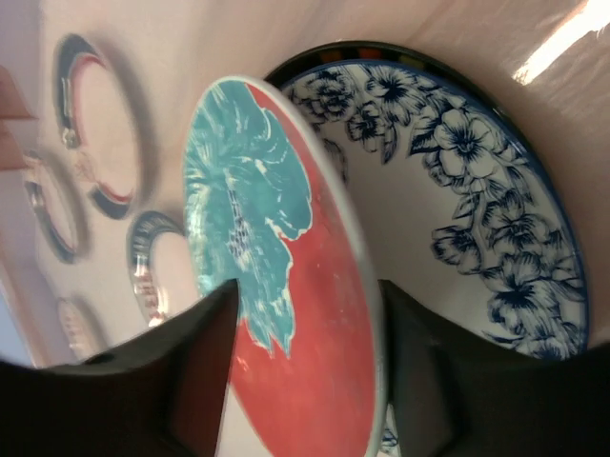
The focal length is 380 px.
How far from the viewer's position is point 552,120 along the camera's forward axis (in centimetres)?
14.7

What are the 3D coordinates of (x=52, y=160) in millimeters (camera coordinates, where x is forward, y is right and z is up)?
(589, -408, 112)

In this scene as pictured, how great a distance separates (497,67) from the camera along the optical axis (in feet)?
0.507

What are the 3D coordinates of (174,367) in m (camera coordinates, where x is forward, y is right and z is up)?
(0.079, -0.028, -0.029)

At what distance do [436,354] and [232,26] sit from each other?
251 millimetres

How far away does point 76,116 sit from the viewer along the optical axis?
46.8 centimetres

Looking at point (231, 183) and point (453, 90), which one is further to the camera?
point (231, 183)

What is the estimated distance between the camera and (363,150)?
7.15 inches

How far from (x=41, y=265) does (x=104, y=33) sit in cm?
72.6

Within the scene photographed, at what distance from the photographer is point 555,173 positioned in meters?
0.152

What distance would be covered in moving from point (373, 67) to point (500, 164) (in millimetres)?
66

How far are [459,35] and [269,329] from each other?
0.168 metres

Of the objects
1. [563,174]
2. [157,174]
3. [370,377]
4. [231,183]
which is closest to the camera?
[370,377]

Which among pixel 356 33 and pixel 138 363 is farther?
pixel 356 33

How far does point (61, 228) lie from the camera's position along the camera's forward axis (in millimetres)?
656

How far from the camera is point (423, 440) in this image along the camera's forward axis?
0.285 feet

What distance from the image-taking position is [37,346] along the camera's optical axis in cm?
84.6
